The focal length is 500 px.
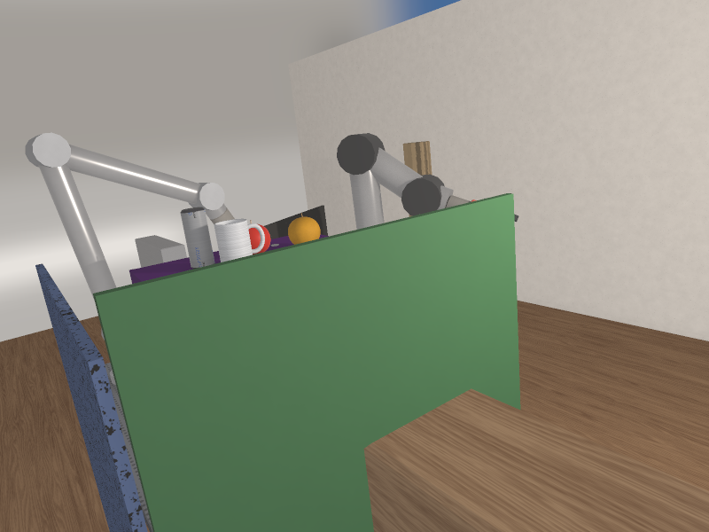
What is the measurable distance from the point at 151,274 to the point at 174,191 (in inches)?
18.95

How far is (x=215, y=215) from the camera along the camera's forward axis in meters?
1.637

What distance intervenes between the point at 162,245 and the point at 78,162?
107.8 cm

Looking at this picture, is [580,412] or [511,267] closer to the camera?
[511,267]

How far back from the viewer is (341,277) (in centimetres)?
90.0

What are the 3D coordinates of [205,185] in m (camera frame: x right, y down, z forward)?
(-0.471, -0.253, 1.573)

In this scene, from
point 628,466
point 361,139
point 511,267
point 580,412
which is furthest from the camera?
point 580,412

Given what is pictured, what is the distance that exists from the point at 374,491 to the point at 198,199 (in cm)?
141.0

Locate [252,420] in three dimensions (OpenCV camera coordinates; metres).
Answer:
(-0.171, 0.258, 0.833)

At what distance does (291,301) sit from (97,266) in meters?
0.842

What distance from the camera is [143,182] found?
146.7 cm

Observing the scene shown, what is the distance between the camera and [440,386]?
1097 mm

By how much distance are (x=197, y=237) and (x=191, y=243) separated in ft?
0.062

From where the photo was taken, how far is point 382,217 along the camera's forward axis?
143.5 cm

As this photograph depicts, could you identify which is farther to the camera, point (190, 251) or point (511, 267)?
point (511, 267)

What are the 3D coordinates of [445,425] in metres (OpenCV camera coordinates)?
(0.057, 0.101, 0.315)

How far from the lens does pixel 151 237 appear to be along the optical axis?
2.694 meters

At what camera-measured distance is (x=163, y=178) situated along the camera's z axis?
1.504 meters

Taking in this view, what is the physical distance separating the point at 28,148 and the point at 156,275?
0.554 m

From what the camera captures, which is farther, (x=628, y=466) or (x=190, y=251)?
(x=190, y=251)

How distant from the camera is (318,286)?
2.867 ft

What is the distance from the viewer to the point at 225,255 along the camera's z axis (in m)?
1.080

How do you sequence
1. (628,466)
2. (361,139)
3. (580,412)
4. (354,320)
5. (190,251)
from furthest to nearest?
(580,412) → (361,139) → (190,251) → (354,320) → (628,466)
